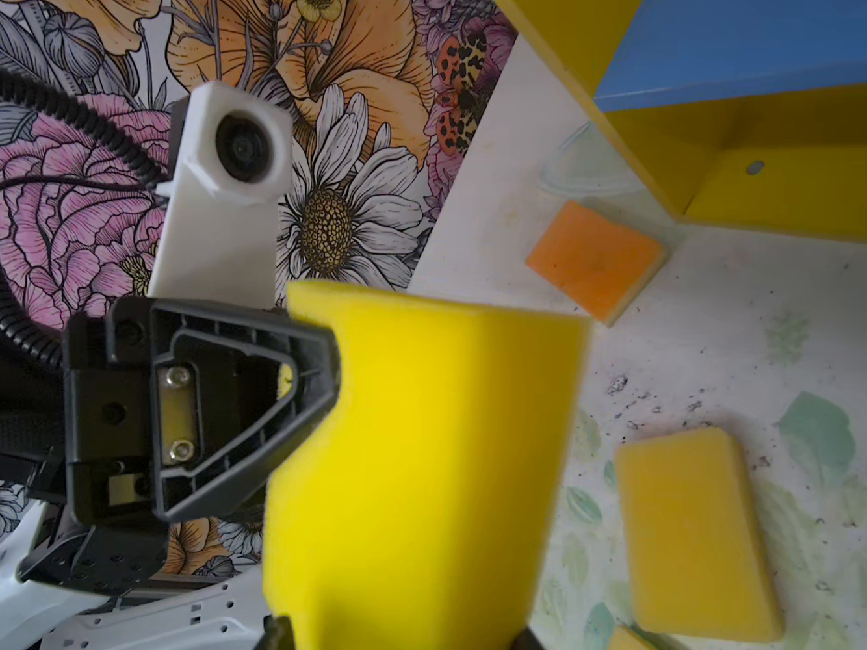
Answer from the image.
**Question:** Along the gripper's pointing direction, how far is the fingertip plane from the orange sponge at (591, 257)? Give it in cm. Number only.
**Answer:** 32.6

**Question:** Along the gripper's pointing direction, how far is the fingertip plane from the smooth bright-yellow foam sponge at (700, 579)? Give it in cm. Number only.
**Answer:** 11.8

**Question:** Along the gripper's pointing direction, how far is the fingertip plane from the blue board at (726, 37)? Give it in cm. Number only.
**Answer:** 18.9

**Question:** What lateral offset do the fingertips have to make up to be aligned with the smooth bright-yellow foam sponge at (700, 579)? Give it in cm.
**Answer:** 18.1 to the right

**Question:** Identify whether the blue board is left or right of the gripper in the image.
**Answer:** right

**Question:** How much higher or lower than the tool line is the orange sponge at (591, 257), as seen by the wrist camera? Give it in cm.
**Answer:** 1.3 up

**Question:** With respect to the gripper, is the orange sponge at (591, 257) located on the left or on the right?
**Answer:** right

**Question:** Looking through the wrist camera, do I go up or down to face the blue board head-on?
**Answer:** up

